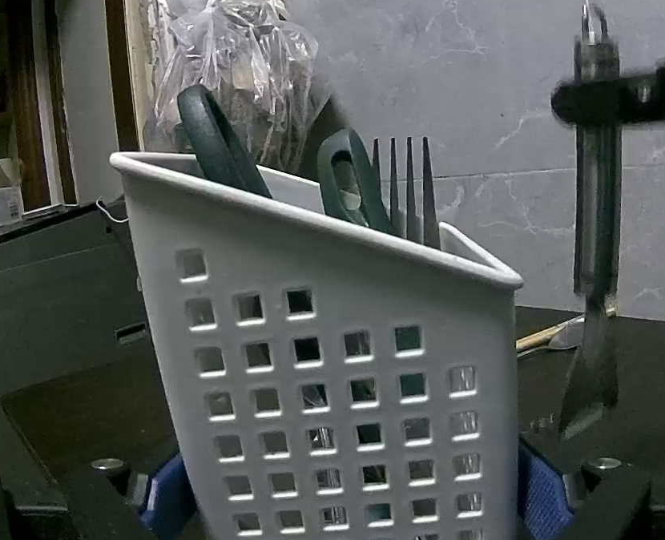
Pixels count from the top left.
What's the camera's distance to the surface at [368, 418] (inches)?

4.2in.

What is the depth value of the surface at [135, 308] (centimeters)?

126.8cm.

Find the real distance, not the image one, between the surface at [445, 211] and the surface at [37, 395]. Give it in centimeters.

47.9cm.

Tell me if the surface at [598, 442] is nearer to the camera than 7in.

No.

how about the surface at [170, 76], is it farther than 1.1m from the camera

No.

